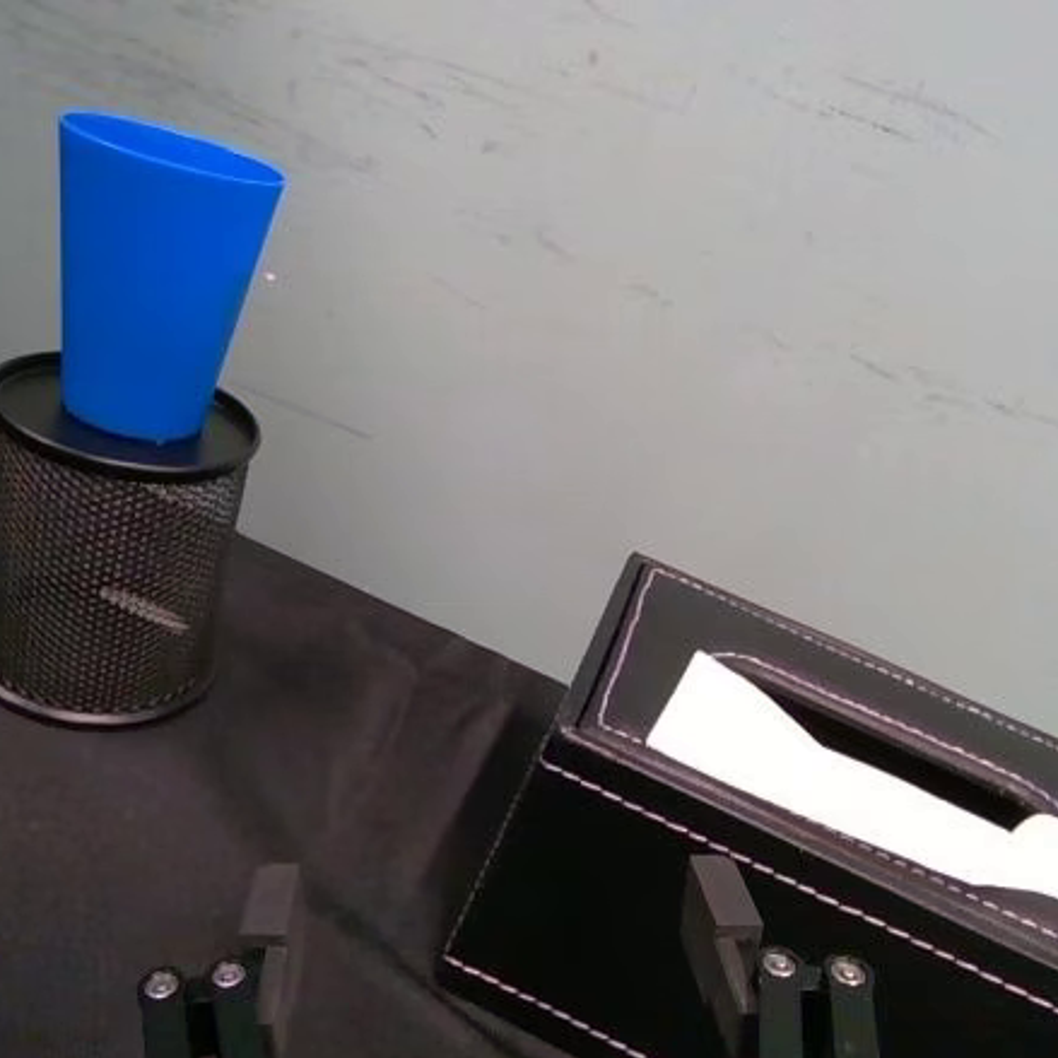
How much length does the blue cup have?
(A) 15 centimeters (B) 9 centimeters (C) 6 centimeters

(B) 9 centimeters

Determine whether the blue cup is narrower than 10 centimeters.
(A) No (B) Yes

(B) Yes

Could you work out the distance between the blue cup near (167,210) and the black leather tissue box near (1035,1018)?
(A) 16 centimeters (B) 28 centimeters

(B) 28 centimeters

